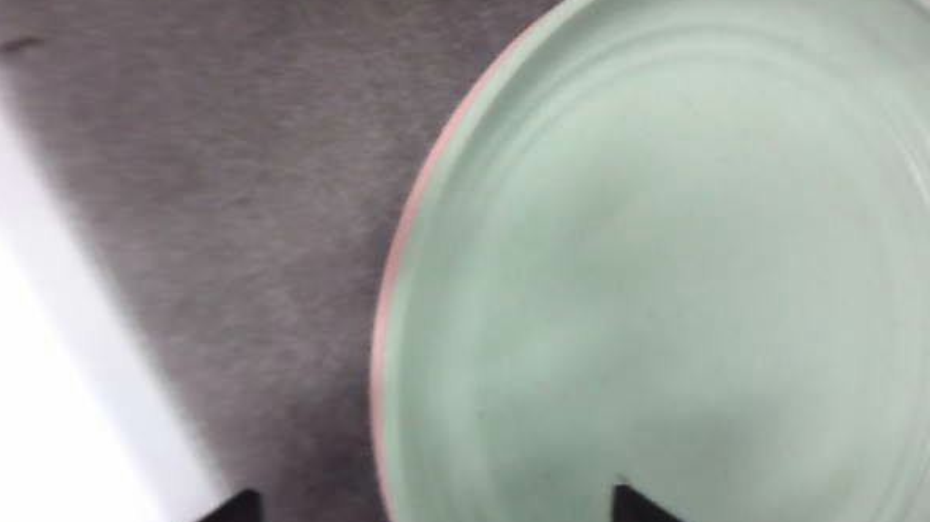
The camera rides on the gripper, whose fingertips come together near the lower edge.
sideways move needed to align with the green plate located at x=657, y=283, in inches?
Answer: 2.4 inches to the right.
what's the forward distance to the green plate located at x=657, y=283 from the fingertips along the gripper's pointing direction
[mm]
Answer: 87 millimeters.
